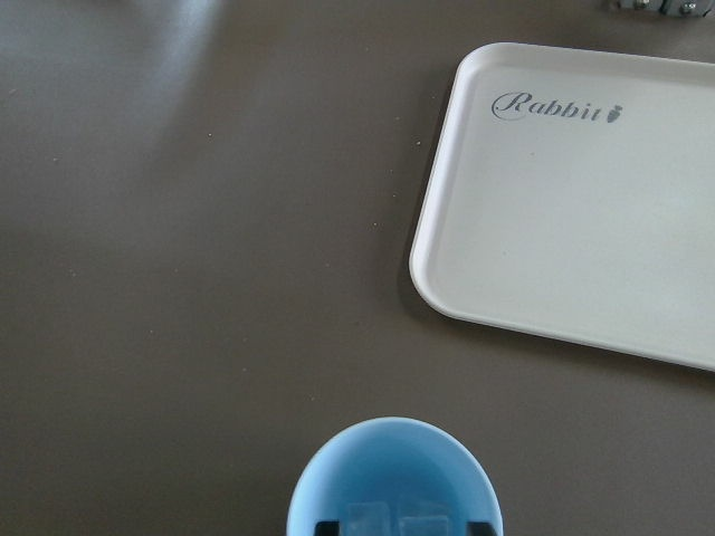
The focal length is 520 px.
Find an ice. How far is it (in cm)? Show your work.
Position in the image: (369, 518)
Edges: (348, 519), (389, 519)
Size in pixels = 389 - 348 = 41 px
True size ≈ 2.0 cm
Distance from the camera = focal length · true size / size in pixels = 520 · 2.0 / 41 = 25.4 cm
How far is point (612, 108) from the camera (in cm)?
35.7
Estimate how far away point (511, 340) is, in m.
0.29
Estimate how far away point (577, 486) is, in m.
0.26
